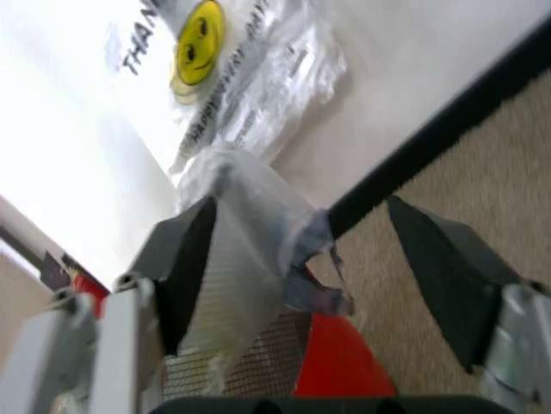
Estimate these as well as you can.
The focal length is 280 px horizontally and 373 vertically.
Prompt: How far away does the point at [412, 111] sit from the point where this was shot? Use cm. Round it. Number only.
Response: 43

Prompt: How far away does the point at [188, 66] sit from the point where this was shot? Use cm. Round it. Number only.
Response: 44

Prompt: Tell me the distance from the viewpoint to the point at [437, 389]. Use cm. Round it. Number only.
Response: 28

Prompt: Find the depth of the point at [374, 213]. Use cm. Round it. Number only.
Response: 51

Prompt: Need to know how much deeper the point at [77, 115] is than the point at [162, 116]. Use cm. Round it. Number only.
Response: 13

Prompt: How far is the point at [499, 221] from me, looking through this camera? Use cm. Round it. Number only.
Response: 31

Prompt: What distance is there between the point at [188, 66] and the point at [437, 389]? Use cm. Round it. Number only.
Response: 46

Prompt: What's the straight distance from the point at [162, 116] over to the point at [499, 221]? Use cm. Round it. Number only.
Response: 50

